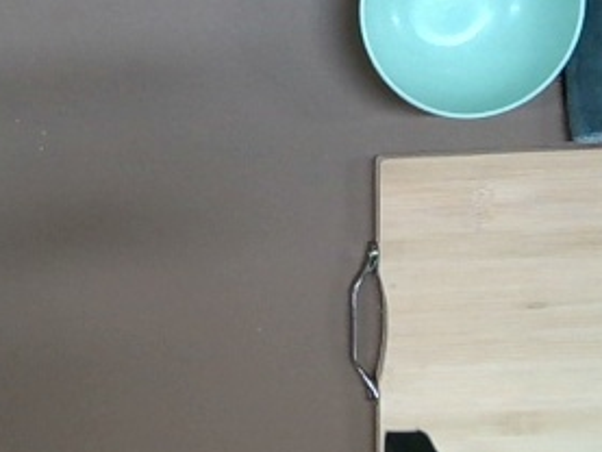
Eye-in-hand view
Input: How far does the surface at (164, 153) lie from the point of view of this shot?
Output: about 55.8 centimetres
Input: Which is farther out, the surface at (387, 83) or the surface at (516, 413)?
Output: the surface at (516, 413)
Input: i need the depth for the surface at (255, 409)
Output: about 61.7 centimetres
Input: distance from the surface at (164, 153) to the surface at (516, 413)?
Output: about 30.7 centimetres
